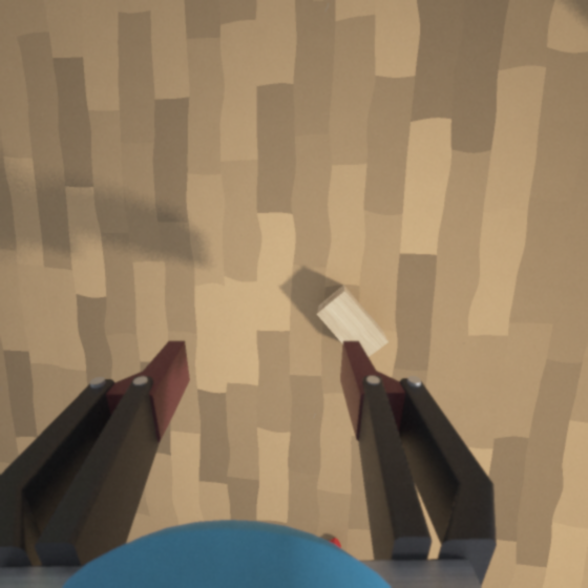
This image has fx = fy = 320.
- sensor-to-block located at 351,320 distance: 21.9 centimetres
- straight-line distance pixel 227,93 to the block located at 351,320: 18.9 centimetres
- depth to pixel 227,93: 23.3 centimetres
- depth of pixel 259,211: 24.4 centimetres
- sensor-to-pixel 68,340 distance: 28.7 centimetres
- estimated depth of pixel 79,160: 25.6 centimetres
